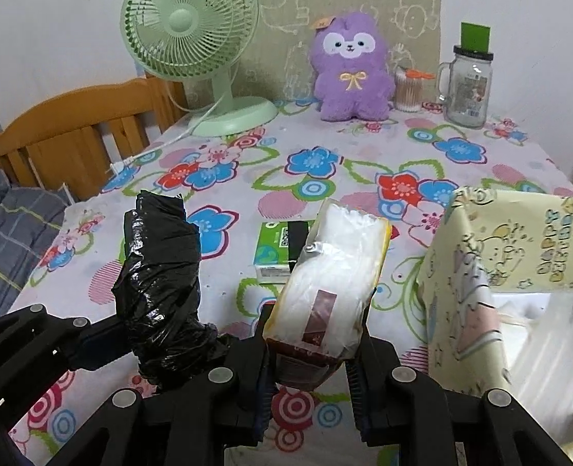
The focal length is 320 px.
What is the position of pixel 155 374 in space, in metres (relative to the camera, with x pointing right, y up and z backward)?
(-0.050, -0.053, -0.104)

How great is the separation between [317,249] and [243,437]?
0.054m

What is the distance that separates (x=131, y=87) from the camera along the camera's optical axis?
622 millimetres

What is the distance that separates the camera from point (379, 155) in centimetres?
40.4

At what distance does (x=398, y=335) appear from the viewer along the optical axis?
0.205 metres

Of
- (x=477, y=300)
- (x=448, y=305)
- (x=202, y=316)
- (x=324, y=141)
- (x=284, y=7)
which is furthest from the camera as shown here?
(x=284, y=7)

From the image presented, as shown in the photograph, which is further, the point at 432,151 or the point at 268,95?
the point at 268,95

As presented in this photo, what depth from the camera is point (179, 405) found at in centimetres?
6.7

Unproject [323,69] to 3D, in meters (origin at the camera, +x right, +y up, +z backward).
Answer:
(0.060, 0.281, -0.491)

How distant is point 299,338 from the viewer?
73 millimetres

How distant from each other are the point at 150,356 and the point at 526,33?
780 millimetres

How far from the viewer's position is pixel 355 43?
46.5cm

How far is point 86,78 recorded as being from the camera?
0.649 meters

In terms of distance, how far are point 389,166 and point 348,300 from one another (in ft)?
1.119

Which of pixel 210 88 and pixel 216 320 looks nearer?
pixel 216 320

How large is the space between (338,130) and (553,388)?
44.7 centimetres

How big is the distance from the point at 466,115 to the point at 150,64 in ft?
1.729

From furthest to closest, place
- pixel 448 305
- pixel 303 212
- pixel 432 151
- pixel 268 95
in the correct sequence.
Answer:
1. pixel 268 95
2. pixel 432 151
3. pixel 303 212
4. pixel 448 305

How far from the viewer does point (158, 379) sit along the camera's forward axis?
10.4 centimetres

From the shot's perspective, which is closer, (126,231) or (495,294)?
(126,231)

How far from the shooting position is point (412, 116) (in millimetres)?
510

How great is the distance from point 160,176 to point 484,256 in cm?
41.8

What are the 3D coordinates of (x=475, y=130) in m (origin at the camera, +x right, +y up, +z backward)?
(0.323, 0.179, -0.454)
